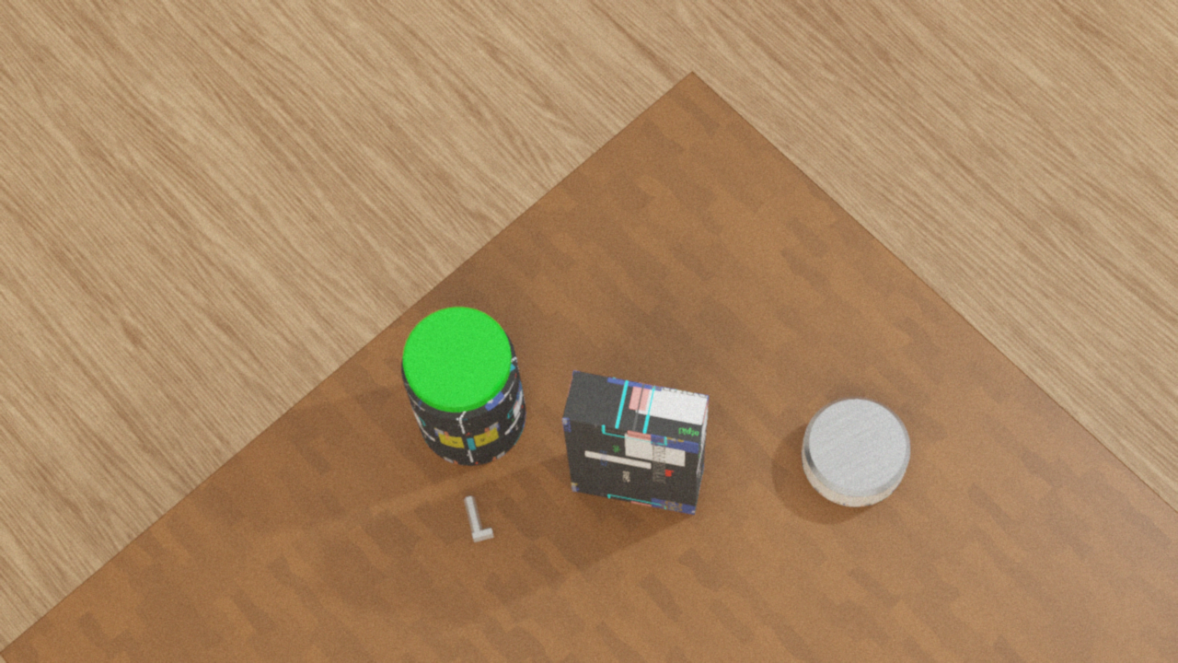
What's the distance to the jar seen at column 464, row 386 from the camera position? 1.44 meters
Which has the larger distance to the camera, the surface at column 367, row 332 or the can seen at column 855, row 451? The surface at column 367, row 332
How far away does the surface at column 707, row 439 sit from the point where this was shot? 1.57 meters
is the hex key seen at column 476, row 521 closer than 0.8 meters to the camera No
how far away is the box seen at column 635, row 441 from the camera in this shot 1.40 meters
Of the surface at column 933, row 34 and the surface at column 864, row 652, which one is farther from the camera? The surface at column 933, row 34
